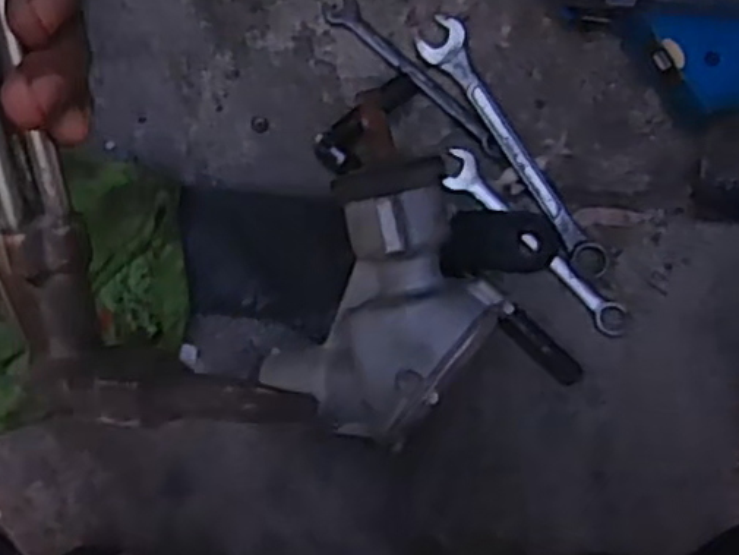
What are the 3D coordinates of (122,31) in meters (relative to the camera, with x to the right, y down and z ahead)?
(-0.174, -0.175, 0.664)

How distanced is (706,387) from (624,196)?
0.139m

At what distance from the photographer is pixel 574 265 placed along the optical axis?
0.648 metres

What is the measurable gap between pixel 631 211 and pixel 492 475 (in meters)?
0.199

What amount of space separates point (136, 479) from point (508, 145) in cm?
33.3

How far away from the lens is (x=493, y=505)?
642 mm

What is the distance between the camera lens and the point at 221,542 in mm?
646

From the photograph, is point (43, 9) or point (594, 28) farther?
point (594, 28)

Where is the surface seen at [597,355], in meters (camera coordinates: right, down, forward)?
(0.154, 0.050, 0.647)

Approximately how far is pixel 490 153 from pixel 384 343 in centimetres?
19.4

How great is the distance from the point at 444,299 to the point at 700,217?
0.230m

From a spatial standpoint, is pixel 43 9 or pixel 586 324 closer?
pixel 43 9

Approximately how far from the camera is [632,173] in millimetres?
647

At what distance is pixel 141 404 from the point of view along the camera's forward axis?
0.999 feet

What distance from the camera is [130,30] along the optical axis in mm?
664

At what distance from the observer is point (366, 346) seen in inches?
20.85

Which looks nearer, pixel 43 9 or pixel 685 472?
pixel 43 9

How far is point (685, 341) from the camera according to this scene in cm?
65.0

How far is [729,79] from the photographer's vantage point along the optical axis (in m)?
0.582

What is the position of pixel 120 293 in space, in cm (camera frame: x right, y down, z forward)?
(-16.5, 0.9, 64.1)
